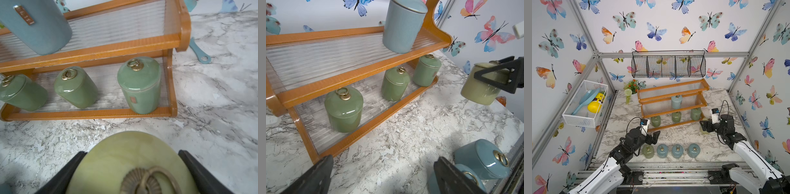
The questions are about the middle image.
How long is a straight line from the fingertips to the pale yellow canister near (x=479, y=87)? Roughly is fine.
Close to 32 cm.
